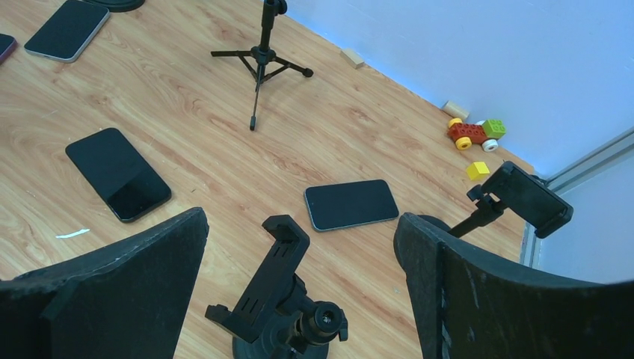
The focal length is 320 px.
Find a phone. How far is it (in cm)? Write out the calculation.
Pixel: (128, 185)
Edges: (96, 191), (140, 154)
Size in the image = √((140 - 96)² + (191 - 154)²) = 57 px
True size ≈ 7.3 cm
Depth = focal length × true size / size in the image = 320 × 7.3 / 57 = 41.0 cm
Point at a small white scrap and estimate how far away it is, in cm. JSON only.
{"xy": [82, 231], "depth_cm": 38.4}
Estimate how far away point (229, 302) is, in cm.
38.5
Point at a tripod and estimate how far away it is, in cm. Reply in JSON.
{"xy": [258, 50], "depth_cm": 52.3}
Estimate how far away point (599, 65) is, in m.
0.509
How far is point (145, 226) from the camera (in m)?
0.407
